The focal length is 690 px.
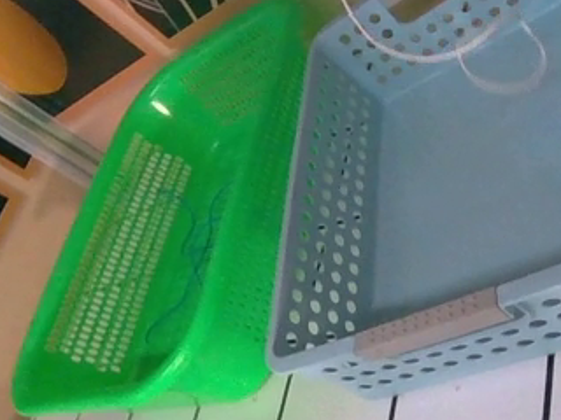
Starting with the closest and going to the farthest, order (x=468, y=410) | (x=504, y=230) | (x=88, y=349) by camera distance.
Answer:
(x=468, y=410)
(x=504, y=230)
(x=88, y=349)

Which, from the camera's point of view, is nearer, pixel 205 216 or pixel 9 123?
pixel 205 216

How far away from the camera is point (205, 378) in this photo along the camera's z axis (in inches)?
17.92

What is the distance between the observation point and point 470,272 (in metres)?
0.414

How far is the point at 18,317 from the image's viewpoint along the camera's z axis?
0.856m

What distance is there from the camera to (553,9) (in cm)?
48.3

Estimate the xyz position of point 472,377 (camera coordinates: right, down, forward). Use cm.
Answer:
(10.7, 9.3, 37.5)

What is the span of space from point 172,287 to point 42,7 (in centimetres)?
31.9

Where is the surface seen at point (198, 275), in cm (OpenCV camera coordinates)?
(-7.3, 6.0, 62.9)

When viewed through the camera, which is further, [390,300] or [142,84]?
[142,84]

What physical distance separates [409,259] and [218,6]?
339mm

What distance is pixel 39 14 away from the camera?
749 mm

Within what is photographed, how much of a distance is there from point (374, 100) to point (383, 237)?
0.437ft

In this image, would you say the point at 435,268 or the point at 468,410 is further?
the point at 435,268

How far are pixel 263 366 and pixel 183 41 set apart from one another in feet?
1.229

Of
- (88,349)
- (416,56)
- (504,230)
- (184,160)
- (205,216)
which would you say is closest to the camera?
(504,230)

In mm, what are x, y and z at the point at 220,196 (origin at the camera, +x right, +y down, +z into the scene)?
(-58, -12, 687)

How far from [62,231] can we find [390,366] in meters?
0.648

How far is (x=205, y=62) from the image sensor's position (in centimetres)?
69.2

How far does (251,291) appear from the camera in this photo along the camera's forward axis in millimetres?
478

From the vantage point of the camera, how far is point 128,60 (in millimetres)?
774

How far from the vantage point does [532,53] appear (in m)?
0.478

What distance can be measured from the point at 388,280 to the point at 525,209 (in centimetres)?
10.3
